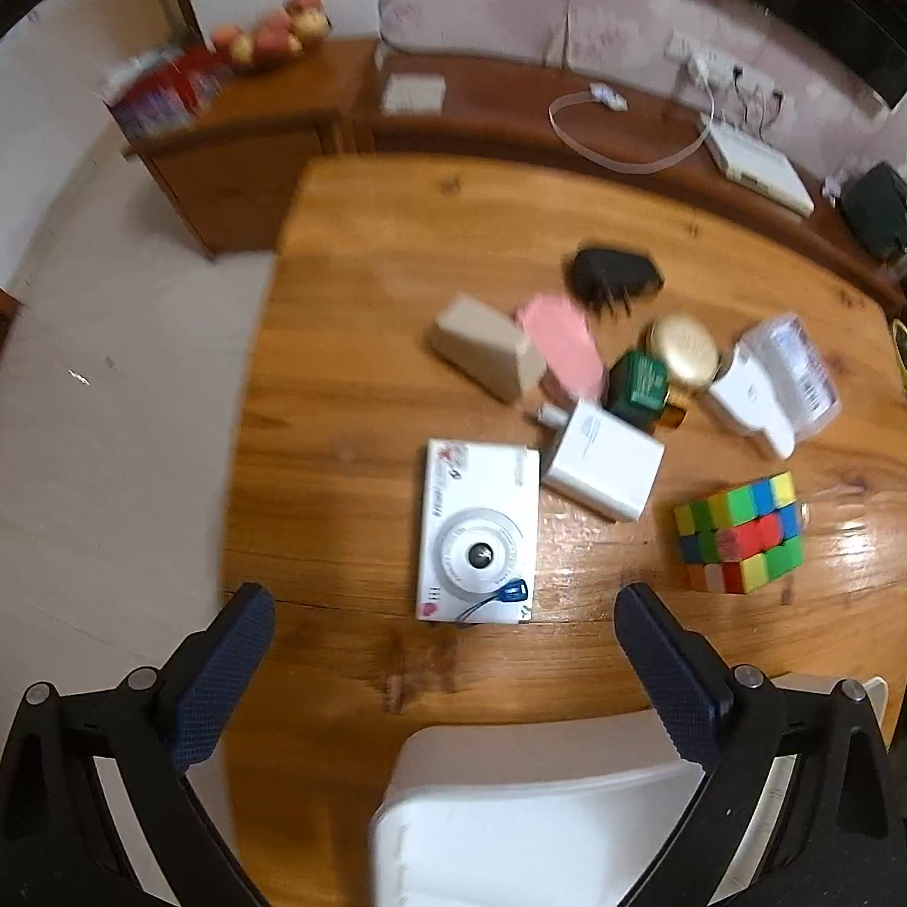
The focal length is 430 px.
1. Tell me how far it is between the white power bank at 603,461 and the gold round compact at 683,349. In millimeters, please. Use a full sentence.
The segment joining the white power bank at 603,461 and the gold round compact at 683,349 has a length of 105 mm.
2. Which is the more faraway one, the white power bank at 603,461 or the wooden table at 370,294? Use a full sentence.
When the white power bank at 603,461 and the wooden table at 370,294 are compared by camera distance, the farther is the wooden table.
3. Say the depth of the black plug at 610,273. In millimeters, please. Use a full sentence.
The estimated depth of the black plug at 610,273 from the camera is 236 mm.
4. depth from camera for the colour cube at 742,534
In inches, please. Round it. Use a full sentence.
The estimated depth of the colour cube at 742,534 from the camera is 7 in.
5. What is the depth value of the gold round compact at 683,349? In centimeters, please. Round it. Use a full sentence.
Along the camera's viewing axis, the gold round compact at 683,349 is 24 cm out.
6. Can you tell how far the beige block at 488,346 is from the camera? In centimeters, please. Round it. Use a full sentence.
From the lens, the beige block at 488,346 is about 21 cm away.
